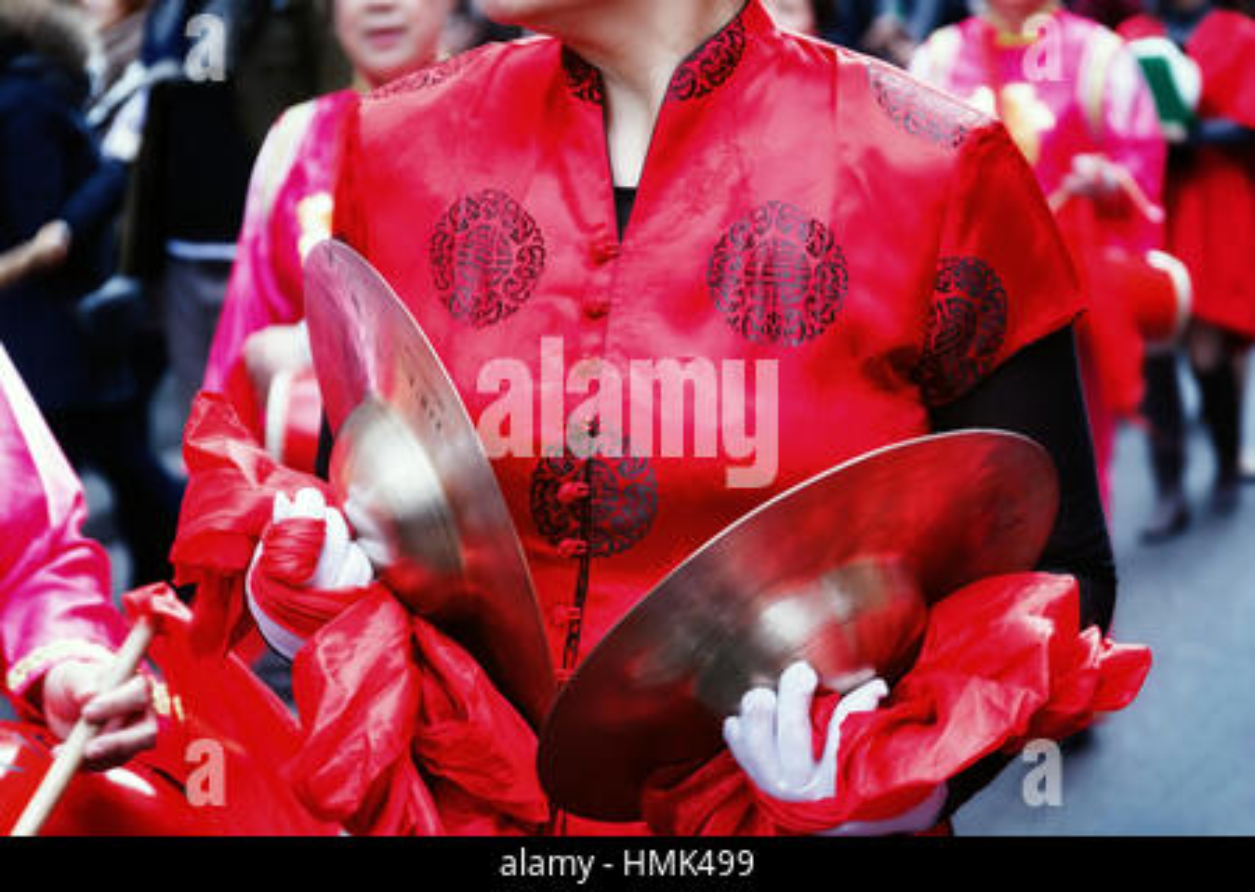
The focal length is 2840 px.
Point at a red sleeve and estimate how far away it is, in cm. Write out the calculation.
Location: (994, 271)
Edges: (966, 391), (1002, 126)
Apparent size = sqrt((1002 - 966)**2 + (391 - 126)**2) = 267 px
Physical size ~ 16.6 cm
Distance = focal length * physical size / apparent size = 2840 * 16.6 / 267 = 176.6 cm
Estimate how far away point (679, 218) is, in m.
1.776
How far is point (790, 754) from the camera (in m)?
1.617
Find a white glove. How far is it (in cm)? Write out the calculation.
Location: (790, 748)
Edges: (743, 701), (930, 826)
Apparent size = sqrt((930 - 743)**2 + (826 - 701)**2) = 225 px
Physical size ~ 12.8 cm
Distance = focal length * physical size / apparent size = 2840 * 12.8 / 225 = 161.6 cm
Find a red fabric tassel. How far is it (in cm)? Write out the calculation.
Location: (935, 714)
Edges: (662, 832), (1142, 648)
Apparent size = sqrt((1142 - 662)**2 + (832 - 648)**2) = 514 px
Physical size ~ 29.6 cm
Distance = focal length * physical size / apparent size = 2840 * 29.6 / 514 = 163.5 cm
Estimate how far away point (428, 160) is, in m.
1.840
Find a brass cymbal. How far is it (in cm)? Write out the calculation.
Location: (796, 603)
Edges: (539, 765), (1041, 452)
Apparent size = sqrt((1041 - 539)**2 + (765 - 452)**2) = 592 px
Physical size ~ 33.2 cm
Distance = focal length * physical size / apparent size = 2840 * 33.2 / 592 = 159.3 cm
